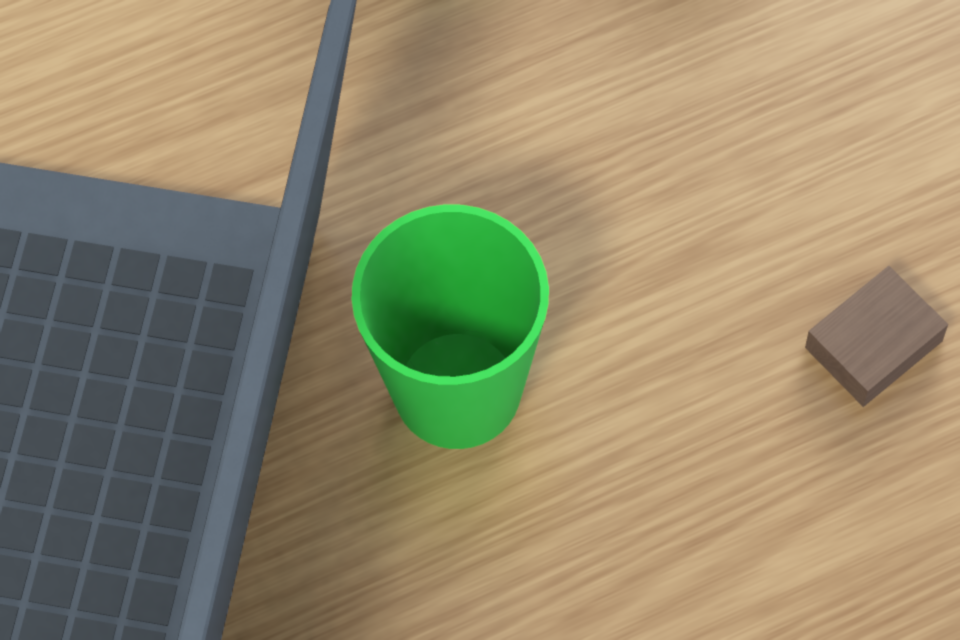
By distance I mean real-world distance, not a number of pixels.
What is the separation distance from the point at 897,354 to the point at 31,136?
0.362 metres

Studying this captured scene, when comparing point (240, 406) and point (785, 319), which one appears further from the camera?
point (785, 319)

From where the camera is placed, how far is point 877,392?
3.593ft

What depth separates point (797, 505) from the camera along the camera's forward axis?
1.082m

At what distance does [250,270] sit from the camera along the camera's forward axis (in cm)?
111.2

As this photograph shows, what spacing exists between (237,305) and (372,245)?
3.93 inches

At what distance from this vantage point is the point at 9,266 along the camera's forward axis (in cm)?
111.5

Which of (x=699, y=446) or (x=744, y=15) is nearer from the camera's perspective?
(x=699, y=446)

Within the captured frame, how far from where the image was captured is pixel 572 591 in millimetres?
1070

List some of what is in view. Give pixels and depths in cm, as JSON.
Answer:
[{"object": "cup", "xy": [452, 319], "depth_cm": 109.9}]

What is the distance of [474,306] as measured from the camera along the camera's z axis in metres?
1.089

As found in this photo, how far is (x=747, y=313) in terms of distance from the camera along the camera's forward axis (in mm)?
1114

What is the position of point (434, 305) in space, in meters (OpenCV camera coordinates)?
(-0.018, -0.006, 1.087)

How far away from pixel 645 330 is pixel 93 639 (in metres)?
0.247

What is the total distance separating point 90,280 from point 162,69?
10.5cm

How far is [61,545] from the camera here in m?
1.068

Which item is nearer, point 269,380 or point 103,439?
point 269,380

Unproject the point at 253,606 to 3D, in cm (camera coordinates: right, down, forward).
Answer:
(-8.6, 10.9, 107.0)
